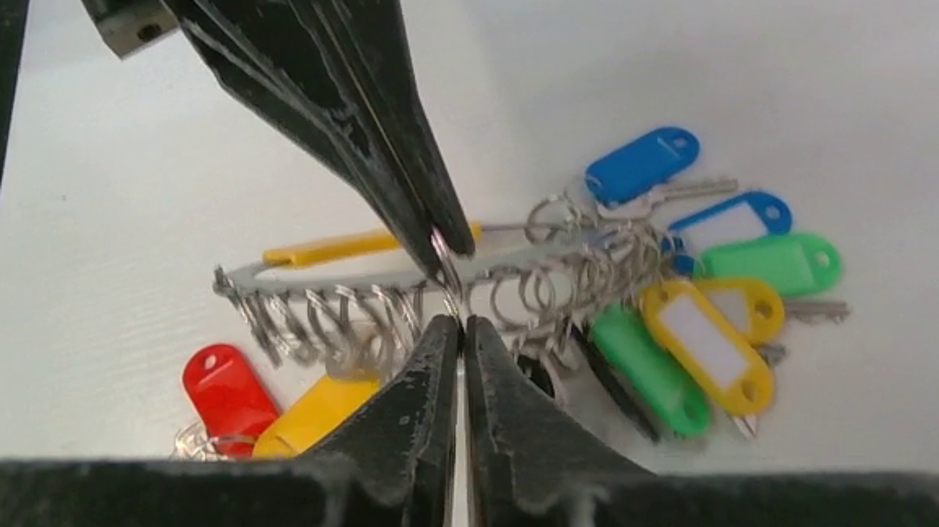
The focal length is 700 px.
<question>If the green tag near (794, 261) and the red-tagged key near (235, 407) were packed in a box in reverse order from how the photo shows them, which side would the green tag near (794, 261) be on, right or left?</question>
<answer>left</answer>
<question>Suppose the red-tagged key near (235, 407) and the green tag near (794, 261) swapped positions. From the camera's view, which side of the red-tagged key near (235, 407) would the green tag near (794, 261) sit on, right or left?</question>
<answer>left</answer>
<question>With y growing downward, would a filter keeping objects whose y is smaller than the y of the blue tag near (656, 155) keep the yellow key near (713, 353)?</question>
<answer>no</answer>
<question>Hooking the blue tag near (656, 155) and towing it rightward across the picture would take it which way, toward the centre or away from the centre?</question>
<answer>away from the centre</answer>
